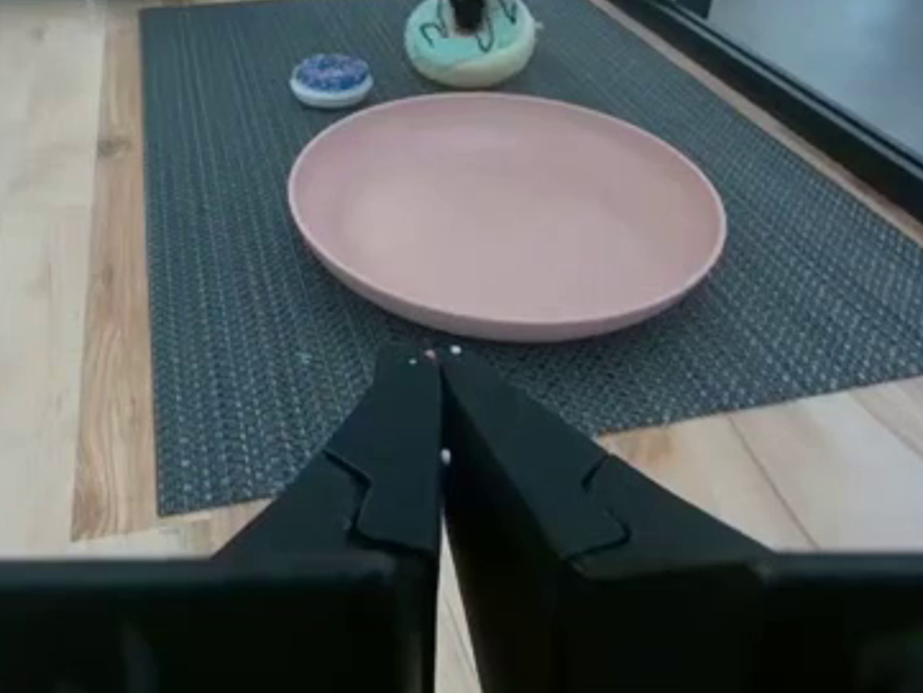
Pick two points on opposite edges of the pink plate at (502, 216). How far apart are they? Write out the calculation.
Real size ≈ 18.7 cm
Edges: (293, 208), (725, 228)
Size in pixels = sqrt((725 - 293)^2 + (228 - 208)^2) = 432 px
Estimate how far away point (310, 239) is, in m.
0.34
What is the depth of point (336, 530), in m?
0.06
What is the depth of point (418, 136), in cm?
44.9
